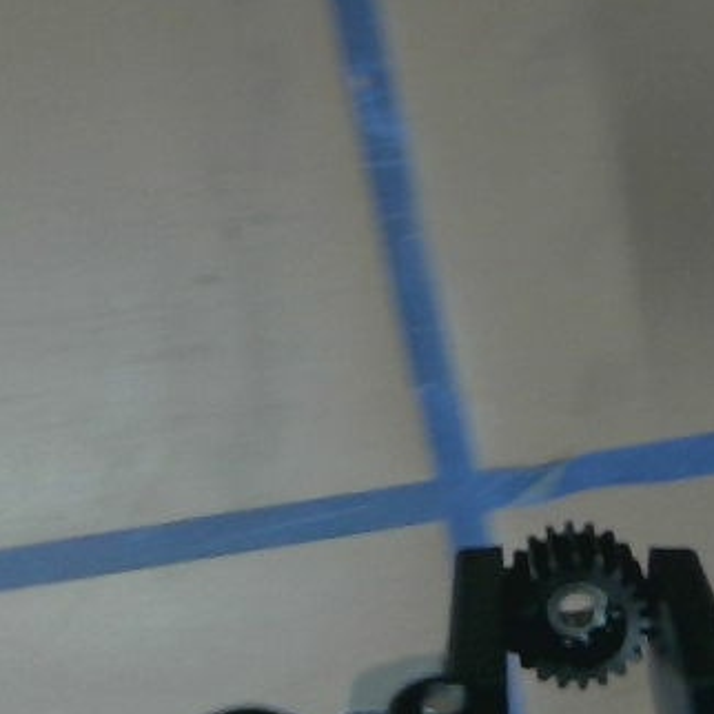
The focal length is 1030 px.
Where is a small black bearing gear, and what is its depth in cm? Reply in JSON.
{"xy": [575, 586], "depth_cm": 14.2}
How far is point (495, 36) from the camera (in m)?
0.218
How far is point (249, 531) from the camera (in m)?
0.235
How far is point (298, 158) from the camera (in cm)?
22.1
